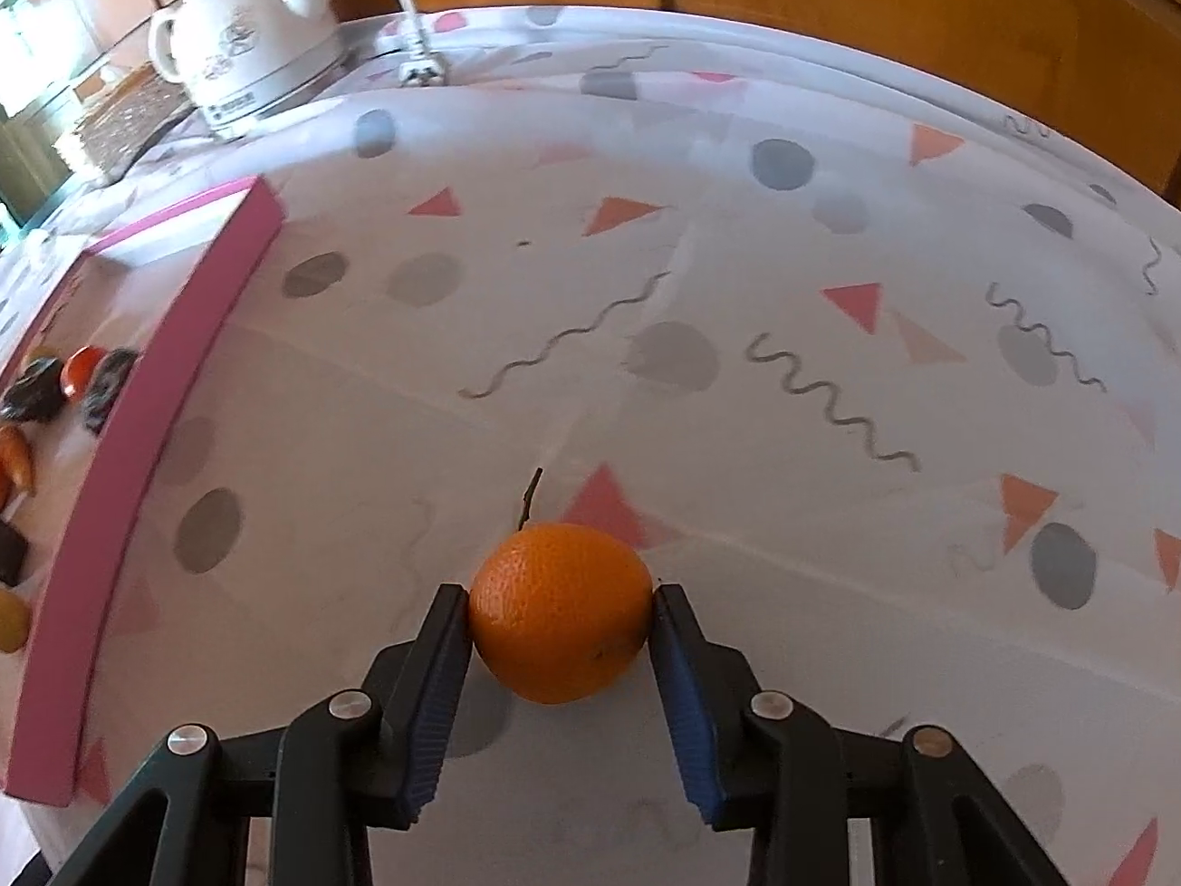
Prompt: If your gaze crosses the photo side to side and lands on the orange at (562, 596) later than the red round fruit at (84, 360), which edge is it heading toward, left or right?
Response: right

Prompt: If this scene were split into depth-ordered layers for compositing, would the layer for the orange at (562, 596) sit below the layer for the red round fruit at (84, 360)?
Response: no

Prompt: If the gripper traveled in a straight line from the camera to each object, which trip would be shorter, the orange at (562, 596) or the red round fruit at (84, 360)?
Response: the orange

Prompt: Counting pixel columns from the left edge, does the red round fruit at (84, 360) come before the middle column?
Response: yes

